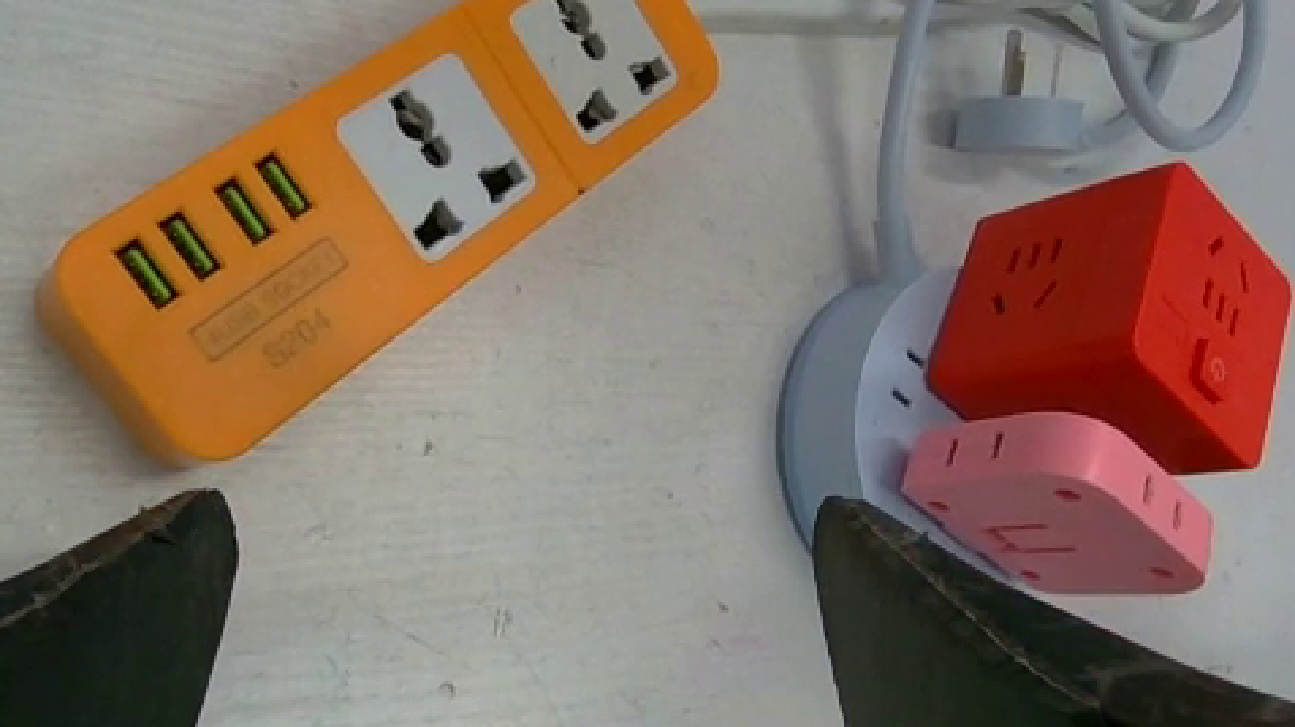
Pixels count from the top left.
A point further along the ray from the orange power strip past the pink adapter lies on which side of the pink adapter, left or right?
Right
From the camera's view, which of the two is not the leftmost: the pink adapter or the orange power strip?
The pink adapter
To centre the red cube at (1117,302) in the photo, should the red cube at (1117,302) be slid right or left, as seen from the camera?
Left
